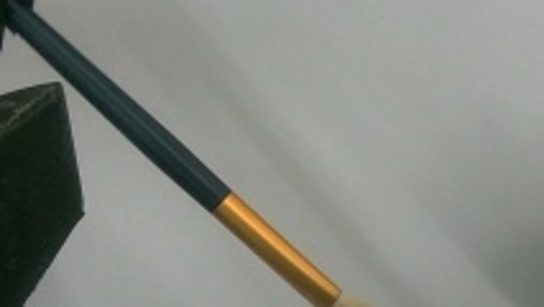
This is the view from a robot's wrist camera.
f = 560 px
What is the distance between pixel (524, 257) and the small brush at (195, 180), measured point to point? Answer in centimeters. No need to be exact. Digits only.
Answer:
15
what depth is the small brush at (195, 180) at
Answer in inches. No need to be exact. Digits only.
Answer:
5
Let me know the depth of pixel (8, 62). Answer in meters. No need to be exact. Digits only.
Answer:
0.28
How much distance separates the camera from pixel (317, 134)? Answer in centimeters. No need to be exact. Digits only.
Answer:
26
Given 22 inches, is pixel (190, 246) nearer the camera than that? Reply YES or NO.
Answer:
YES.
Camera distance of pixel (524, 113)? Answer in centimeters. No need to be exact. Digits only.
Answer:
26
